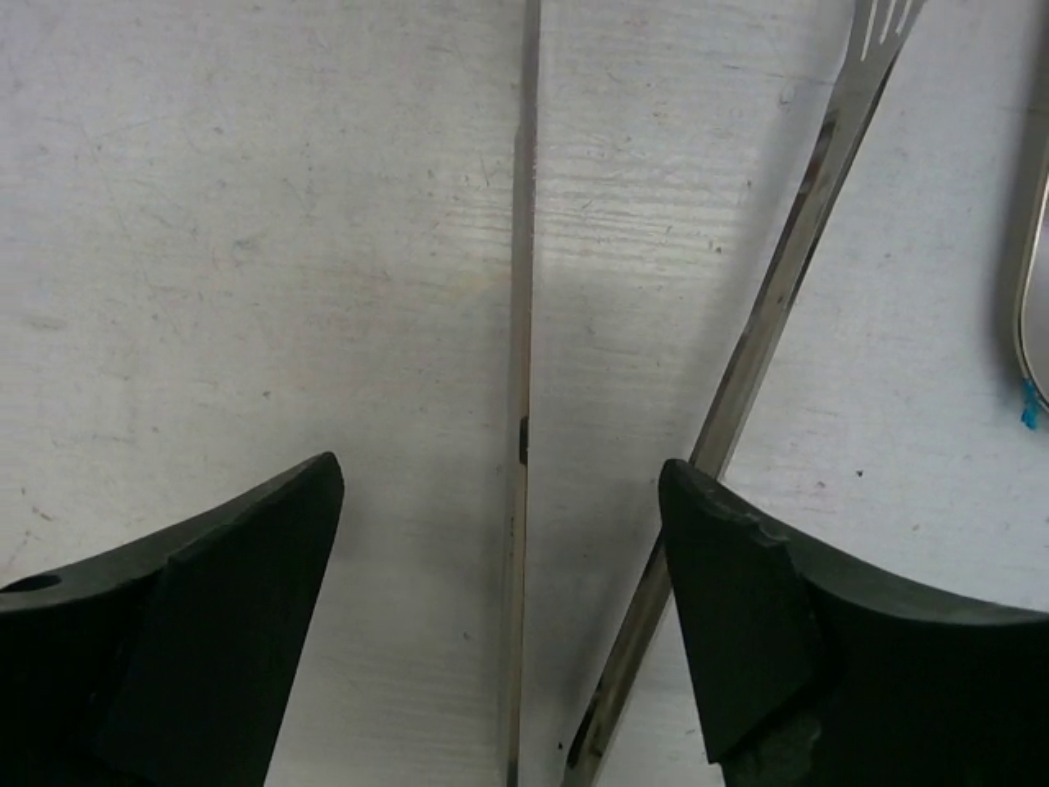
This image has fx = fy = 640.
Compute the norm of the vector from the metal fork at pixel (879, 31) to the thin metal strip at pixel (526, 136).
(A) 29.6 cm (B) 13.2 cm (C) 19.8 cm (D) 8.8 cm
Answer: (D)
